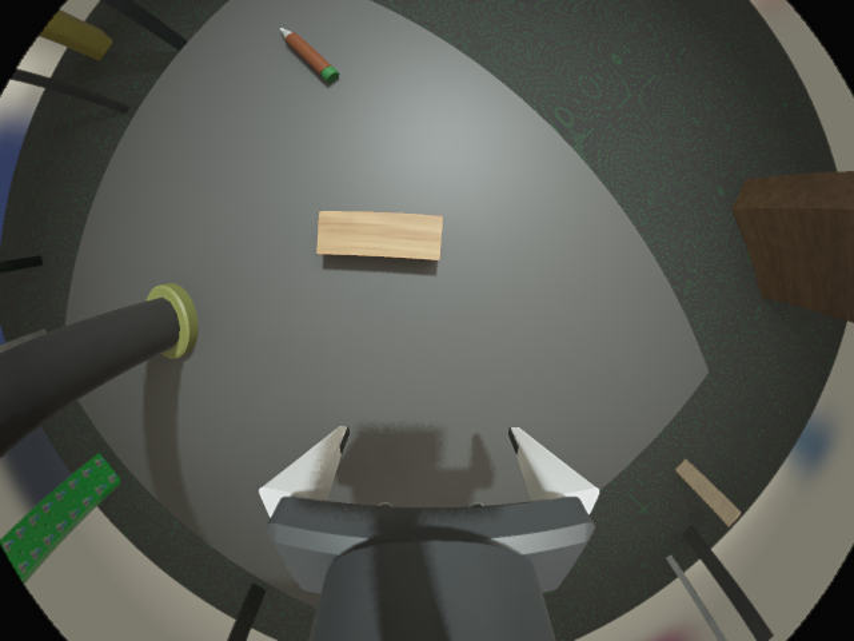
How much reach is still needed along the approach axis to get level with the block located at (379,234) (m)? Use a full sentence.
The approach depth from the fingertips to the block located at (379,234) is about 0.088 metres.
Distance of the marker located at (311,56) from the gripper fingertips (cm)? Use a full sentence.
The marker located at (311,56) lies roughly 35.5 centimetres from the fingertips.
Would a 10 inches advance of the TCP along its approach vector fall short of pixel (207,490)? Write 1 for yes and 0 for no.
0
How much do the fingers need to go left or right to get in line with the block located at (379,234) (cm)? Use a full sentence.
The left-right offset of the block located at (379,234) with respect to the end effector is 4.0 centimetres to the left.
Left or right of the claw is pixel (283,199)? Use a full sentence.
Measured against the claw, pixel (283,199) lies left.
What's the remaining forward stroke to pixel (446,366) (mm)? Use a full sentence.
Along the tool axis, pixel (446,366) sits beyond the tool tip by 115 millimetres.
